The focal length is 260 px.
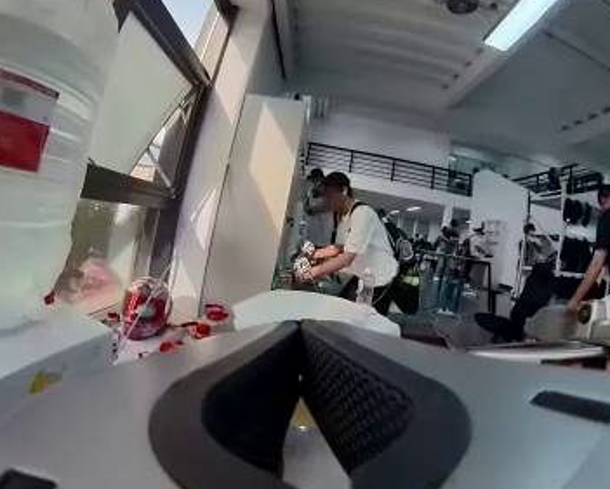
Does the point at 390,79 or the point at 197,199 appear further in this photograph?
the point at 390,79

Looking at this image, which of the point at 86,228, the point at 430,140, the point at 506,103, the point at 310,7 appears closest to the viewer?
the point at 86,228

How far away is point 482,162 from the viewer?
354.5 centimetres

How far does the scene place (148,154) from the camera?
138.7 cm

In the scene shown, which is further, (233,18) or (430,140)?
(430,140)

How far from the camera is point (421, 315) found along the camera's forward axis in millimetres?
3069

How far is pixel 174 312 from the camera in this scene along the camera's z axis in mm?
1492

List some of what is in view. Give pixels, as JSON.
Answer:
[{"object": "big clear water bottle", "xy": [6, 140]}]

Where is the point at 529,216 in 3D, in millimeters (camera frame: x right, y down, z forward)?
(2893, -246, 2828)

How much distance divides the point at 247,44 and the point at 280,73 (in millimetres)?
1090

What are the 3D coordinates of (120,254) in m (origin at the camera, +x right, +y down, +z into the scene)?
(-1.147, 0.102, 1.460)

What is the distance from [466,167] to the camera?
3591 millimetres

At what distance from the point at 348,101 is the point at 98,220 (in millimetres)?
2840

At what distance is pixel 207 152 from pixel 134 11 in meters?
0.913

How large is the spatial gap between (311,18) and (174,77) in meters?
1.512

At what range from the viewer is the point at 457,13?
3.658ft

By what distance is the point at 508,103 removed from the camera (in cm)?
247.4

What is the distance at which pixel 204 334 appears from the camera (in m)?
1.180
